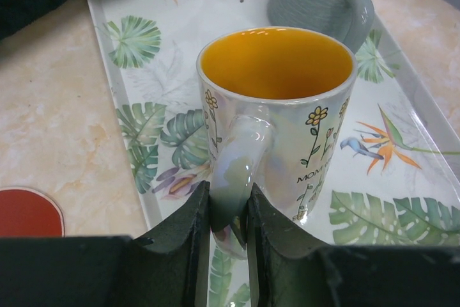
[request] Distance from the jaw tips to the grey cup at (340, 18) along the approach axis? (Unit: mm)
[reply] About 185 millimeters.
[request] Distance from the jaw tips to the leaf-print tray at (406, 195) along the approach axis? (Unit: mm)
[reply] About 58 millimeters.
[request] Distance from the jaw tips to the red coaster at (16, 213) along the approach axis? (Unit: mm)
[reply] About 32 millimeters.
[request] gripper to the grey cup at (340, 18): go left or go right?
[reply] Right.
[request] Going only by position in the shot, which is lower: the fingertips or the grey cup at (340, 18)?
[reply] The fingertips.
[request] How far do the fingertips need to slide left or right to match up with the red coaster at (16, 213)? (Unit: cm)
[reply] Left: 18.6 centimeters.
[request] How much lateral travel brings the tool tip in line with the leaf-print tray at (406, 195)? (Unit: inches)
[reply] Right: 6.7 inches.
